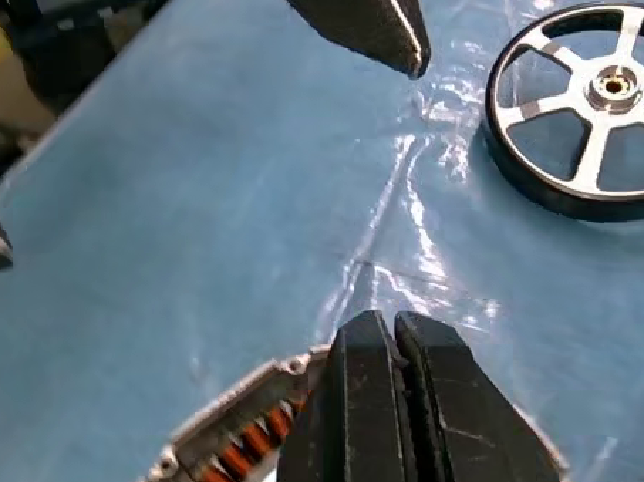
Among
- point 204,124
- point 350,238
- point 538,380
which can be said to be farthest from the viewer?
point 204,124

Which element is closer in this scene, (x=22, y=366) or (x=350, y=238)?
(x=22, y=366)

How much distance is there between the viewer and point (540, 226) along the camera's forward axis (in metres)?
0.192

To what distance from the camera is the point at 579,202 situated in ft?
0.613

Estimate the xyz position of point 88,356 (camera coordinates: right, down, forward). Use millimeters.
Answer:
(-69, 34, 164)

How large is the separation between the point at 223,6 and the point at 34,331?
17.4 centimetres

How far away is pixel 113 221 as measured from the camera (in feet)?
0.637

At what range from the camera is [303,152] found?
0.213 m

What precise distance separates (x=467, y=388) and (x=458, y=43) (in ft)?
0.706

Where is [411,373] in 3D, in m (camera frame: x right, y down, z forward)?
(0.012, 0.018, 0.074)

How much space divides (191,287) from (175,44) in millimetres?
127

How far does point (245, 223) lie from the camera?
0.636 ft

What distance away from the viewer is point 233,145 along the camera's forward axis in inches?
8.49

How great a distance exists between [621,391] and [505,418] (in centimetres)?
11.2

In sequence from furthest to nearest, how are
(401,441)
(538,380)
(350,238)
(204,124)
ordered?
(204,124)
(350,238)
(538,380)
(401,441)

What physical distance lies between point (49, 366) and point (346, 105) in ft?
0.472

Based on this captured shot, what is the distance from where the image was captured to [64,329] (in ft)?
0.557

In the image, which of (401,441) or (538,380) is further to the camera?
(538,380)

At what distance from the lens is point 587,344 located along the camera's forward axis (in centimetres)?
16.5

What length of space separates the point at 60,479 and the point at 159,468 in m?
0.028

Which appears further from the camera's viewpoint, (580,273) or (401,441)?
(580,273)

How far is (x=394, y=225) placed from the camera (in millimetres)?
194

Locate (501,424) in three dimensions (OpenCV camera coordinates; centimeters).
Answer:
(2.1, 2.2, 6.5)
